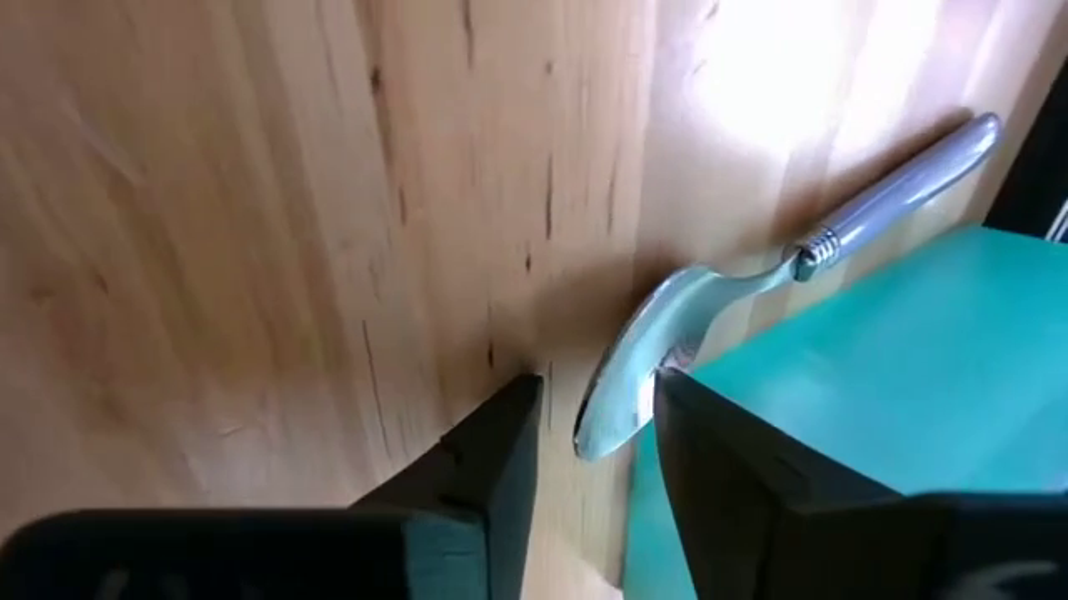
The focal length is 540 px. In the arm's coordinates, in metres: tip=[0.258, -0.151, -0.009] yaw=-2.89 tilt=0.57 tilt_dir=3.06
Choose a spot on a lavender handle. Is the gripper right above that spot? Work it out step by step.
Lavender handle: at (943, 164)
Spot straight below the gripper: (590, 388)
Offset right in the image ≈ 0.124 m
Offset up in the image ≈ 0.027 m
Image right, in the arm's axes = (cos(yaw), sin(yaw)) = (cos(-2.89), sin(-2.89)) = (-0.969, -0.249)
Image up, in the arm's axes = (-sin(yaw), cos(yaw)) = (0.249, -0.969)
Move = offset right × image right + offset up × image up = 0.124 × (-0.969, -0.249) + 0.027 × (0.249, -0.969) = (-0.113, -0.057) m
Goal = tip + move = (0.258, -0.151) + (-0.113, -0.057) = (0.145, -0.208) m
Distance to move = √((-0.113)² + (-0.057)²) = 0.127 m
Lined up (within 0.02 m)? 0.127 ≥ 0.02, so no
